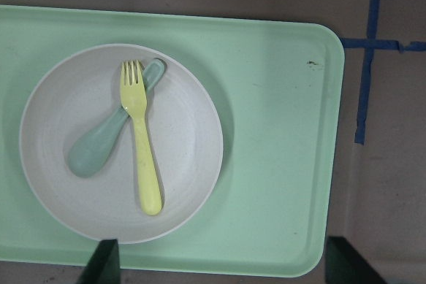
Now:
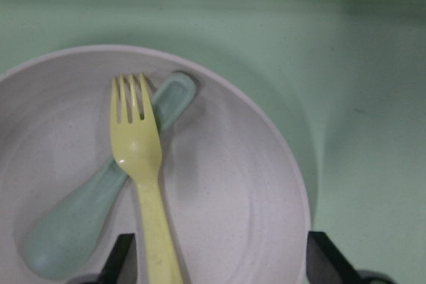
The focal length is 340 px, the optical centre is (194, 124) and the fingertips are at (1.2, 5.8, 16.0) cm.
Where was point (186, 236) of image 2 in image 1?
[160, 153]
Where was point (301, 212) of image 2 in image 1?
[219, 138]
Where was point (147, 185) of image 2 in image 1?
[139, 120]
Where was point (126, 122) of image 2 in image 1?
[128, 84]
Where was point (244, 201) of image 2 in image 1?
[192, 133]
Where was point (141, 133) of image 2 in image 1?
[136, 90]
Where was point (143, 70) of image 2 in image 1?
[138, 58]
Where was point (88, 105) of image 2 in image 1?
[108, 76]
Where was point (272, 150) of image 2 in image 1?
[205, 104]
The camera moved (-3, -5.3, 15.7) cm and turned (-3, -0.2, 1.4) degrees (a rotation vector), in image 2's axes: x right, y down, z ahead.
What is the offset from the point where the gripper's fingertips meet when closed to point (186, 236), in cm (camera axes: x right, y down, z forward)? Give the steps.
Same point in image 1: (160, 153)
Lens distortion: small
With the camera's turn undone = (160, 153) rotated by (3, 0.2, -1.4) degrees = (162, 136)
Parallax in y = 136 - 236 = -100 px
Pixels from centre = 136 - 124 = 12 px
Depth = (focal length * move down - pixels from centre * move ahead) / parallax = (340 * (-5.3) - 12 * 15.7) / (-100) = (-1802 - 188.4) / (-100) = -1990.4 / (-100) = 19.9 cm
Right of the camera = (x - centre x) * depth / focal length = (186 - 194) * 19.9 / 340 = -0.5 cm
Down from the camera = (y - centre y) * depth / focal length = (236 - 124) * 19.9 / 340 = 6.6 cm
From the fingertips = (right, down, depth) - fingertips = (-0.5, 6.6, 19.9) - (1.2, 5.8, 16.0) = (-1.7, 0.8, 3.9) cm
Would closing now pinch that exact spot? no
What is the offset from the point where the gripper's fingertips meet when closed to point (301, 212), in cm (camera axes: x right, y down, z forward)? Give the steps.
Same point in image 1: (219, 138)
Lens distortion: small
With the camera's turn undone = (219, 138) rotated by (3, 0.2, -1.4) degrees = (220, 120)
Parallax in y = 120 - 212 = -92 px
Pixels from centre = 120 - 124 = -4 px
Depth = (focal length * move down - pixels from centre * move ahead) / parallax = (340 * (-5.3) - (-4) * 15.7) / (-92) = (-1802 - (-62.8)) / (-92) = -1739.2 / (-92) = 18.9 cm
Right of the camera = (x - centre x) * depth / focal length = (301 - 194) * 18.9 / 340 = 5.9 cm
Down from the camera = (y - centre y) * depth / focal length = (212 - 124) * 18.9 / 340 = 4.9 cm
From the fingertips = (right, down, depth) - fingertips = (5.9, 4.9, 18.9) - (1.2, 5.8, 16.0) = (4.7, -0.9, 2.9) cm
Would closing now pinch that exact spot? no
